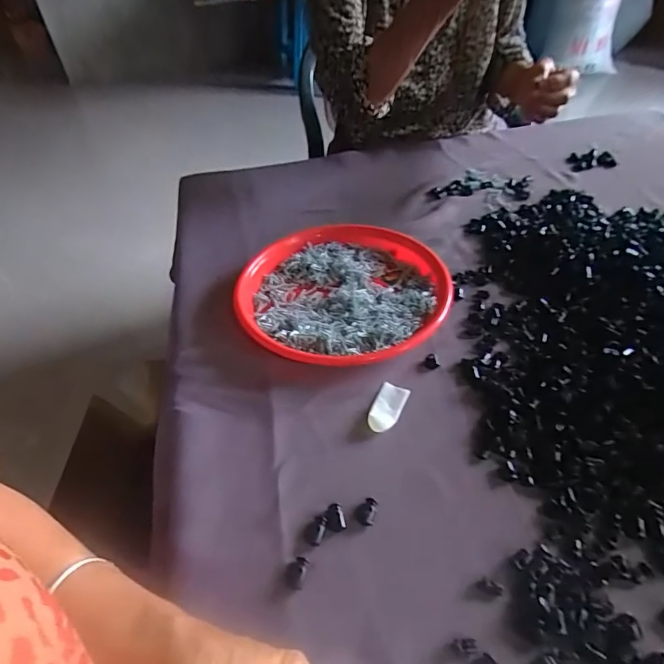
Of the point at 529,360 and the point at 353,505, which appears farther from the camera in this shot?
the point at 529,360

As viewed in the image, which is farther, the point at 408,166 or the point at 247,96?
the point at 247,96

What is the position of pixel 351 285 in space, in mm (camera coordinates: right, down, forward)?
(23, -54, 538)

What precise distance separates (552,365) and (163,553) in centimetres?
36.6

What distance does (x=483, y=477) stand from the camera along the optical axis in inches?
14.79

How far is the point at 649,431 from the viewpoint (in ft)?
1.190

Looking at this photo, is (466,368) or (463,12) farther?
(463,12)

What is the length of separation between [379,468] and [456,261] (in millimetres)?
309

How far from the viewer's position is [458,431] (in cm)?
40.4

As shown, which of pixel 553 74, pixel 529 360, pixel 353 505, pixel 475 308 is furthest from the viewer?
pixel 553 74

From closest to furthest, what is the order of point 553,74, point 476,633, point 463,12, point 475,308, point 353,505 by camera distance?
point 476,633 → point 353,505 → point 475,308 → point 553,74 → point 463,12

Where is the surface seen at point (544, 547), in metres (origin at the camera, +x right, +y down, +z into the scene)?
(0.154, 0.157, 0.330)

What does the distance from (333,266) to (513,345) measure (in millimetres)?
228

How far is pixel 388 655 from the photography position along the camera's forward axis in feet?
0.958

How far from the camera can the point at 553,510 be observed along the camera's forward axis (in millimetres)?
348

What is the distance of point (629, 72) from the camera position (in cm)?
205.2

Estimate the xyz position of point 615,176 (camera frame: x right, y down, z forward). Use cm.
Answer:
(43.4, -23.8, 71.0)

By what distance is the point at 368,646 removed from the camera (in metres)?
0.296

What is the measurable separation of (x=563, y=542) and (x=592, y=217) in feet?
1.422

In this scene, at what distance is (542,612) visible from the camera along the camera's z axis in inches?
11.78

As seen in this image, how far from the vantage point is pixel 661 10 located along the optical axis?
2105 millimetres

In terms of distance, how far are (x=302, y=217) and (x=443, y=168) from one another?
0.239 m

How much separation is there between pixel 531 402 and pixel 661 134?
1.932ft
